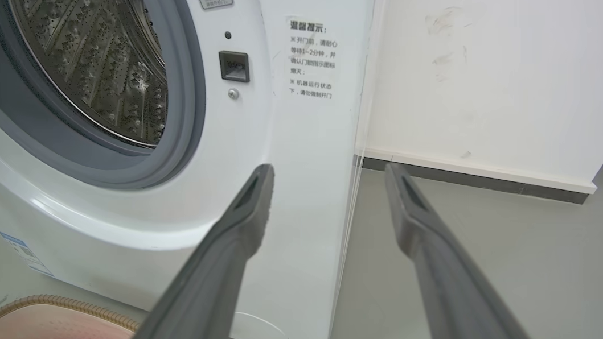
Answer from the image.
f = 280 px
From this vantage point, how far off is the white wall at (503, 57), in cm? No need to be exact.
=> 62 centimetres
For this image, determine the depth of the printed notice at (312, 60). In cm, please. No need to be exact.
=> 17 centimetres
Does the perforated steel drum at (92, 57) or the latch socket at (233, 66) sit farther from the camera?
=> the perforated steel drum
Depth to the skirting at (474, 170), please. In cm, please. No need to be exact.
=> 79 centimetres
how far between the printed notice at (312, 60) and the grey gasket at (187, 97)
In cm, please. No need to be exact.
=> 12 centimetres
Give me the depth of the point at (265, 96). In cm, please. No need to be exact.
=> 22 centimetres
